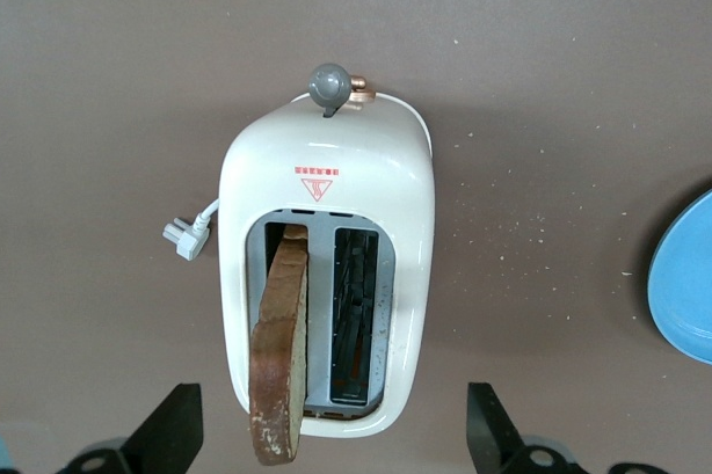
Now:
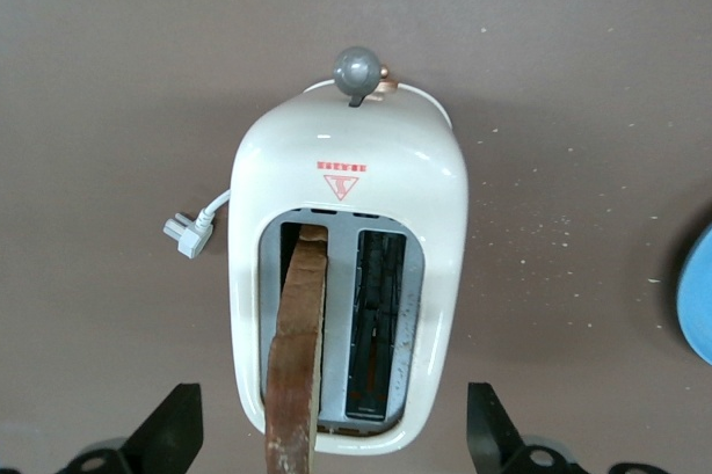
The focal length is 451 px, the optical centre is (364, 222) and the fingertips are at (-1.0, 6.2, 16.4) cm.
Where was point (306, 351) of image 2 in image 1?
[285, 334]
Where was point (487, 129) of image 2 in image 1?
[463, 133]
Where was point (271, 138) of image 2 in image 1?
[254, 146]
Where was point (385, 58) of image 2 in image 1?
[364, 70]
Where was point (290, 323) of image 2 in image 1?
[271, 311]
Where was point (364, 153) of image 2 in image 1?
[336, 158]
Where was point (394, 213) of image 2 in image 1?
[366, 212]
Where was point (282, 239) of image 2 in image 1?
[267, 238]
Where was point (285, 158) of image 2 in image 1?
[267, 164]
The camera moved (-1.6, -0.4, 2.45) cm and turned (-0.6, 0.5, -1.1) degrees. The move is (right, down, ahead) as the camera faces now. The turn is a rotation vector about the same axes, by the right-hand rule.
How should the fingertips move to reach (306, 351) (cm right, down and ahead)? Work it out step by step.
Match in image 1: (285, 334)
Lens distortion: small
Corrected for the turn = (285, 334) rotated by (0.6, -0.5, 1.1) degrees = (279, 328)
Disparity in x = 279 - 306 = -27 px
Pixels from centre = 279 - 364 = -85 px
Depth = (focal length * move right - pixels from centre * move ahead) / disparity = (451 * (-1.6) - (-85) * 2.45) / (-27) = (-721.6 - (-208.25)) / (-27) = -513.35 / (-27) = 19.0 cm
Right of the camera = (x - centre x) * depth / focal length = (306 - 364) * 19.0 / 451 = -2.4 cm
Down from the camera = (y - centre y) * depth / focal length = (351 - 222) * 19.0 / 451 = 5.4 cm
Offset = (right, down, depth) - fingertips = (-2.4, 5.4, 19.0) - (-1.0, 6.2, 16.4) = (-1.4, -0.8, 2.6) cm
Between the fingers? no
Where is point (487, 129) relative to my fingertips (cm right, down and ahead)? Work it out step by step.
Match in image 1: (463, 133)
Lens distortion: small
Corrected for the turn = (463, 133) rotated by (0.6, -0.5, 1.1) degrees = (461, 130)
Disparity in x = 461 - 487 = -26 px
Pixels from centre = 461 - 364 = 97 px
Depth = (focal length * move right - pixels from centre * move ahead) / disparity = (451 * (-1.6) - 97 * 2.45) / (-26) = (-721.6 - 237.65) / (-26) = -959.25 / (-26) = 36.9 cm
Right of the camera = (x - centre x) * depth / focal length = (487 - 364) * 36.9 / 451 = 10.1 cm
Down from the camera = (y - centre y) * depth / focal length = (129 - 222) * 36.9 / 451 = -7.6 cm
Offset = (right, down, depth) - fingertips = (10.1, -7.6, 36.9) - (-1.0, 6.2, 16.4) = (11.1, -13.8, 20.5) cm
Between the fingers? no
